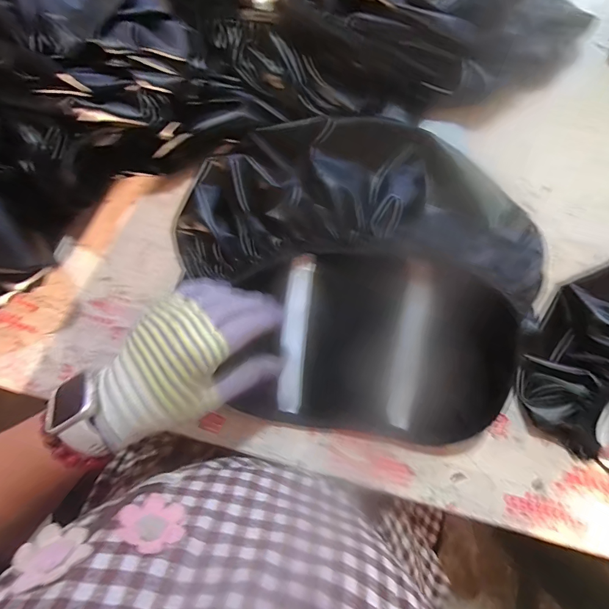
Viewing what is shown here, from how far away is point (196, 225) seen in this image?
37.5 cm

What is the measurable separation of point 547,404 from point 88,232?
52.9cm

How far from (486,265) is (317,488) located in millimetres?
251

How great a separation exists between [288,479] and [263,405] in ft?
0.28

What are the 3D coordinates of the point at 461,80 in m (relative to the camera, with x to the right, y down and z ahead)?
(0.182, -0.260, 0.443)

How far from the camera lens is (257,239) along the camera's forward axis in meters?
0.39

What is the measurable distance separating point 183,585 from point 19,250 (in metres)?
0.33

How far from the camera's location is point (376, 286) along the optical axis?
1.328 ft

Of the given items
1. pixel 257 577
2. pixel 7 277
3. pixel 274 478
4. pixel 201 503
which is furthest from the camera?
pixel 7 277

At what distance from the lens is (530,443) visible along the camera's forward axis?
0.38m

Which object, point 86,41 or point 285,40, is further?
point 285,40

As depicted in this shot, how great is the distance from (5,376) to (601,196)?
0.71m

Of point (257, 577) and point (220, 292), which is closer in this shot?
point (257, 577)

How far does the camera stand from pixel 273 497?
0.29 metres

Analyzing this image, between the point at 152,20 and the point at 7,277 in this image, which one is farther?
the point at 152,20

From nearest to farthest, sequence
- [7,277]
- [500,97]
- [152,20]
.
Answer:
[7,277] → [152,20] → [500,97]

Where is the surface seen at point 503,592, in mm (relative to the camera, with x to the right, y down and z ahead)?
(533, 771, 1018)

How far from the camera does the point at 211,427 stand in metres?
0.38

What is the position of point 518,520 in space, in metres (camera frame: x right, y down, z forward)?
(0.207, 0.208, 0.367)

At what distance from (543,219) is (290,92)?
33.3cm

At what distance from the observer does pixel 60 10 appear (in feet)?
1.26

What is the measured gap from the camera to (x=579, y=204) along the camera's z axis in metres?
0.46

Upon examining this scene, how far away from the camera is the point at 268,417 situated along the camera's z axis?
387 mm
